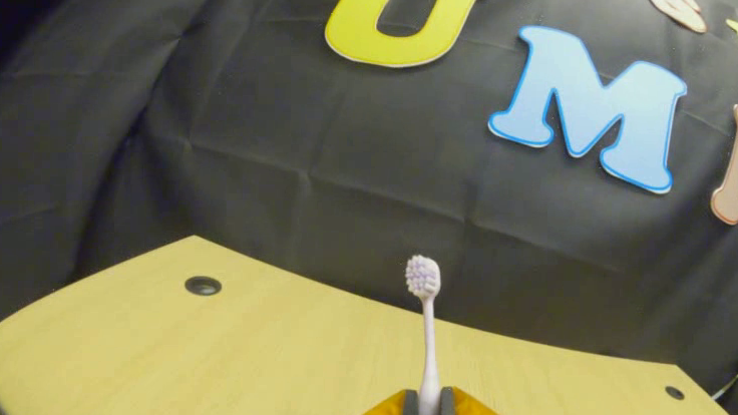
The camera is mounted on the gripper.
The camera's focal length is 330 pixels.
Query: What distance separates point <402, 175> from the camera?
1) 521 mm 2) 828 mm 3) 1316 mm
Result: 1
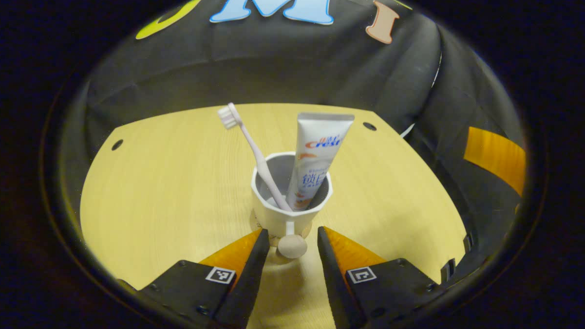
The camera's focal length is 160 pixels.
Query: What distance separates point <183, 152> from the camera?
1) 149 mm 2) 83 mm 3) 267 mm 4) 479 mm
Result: 3
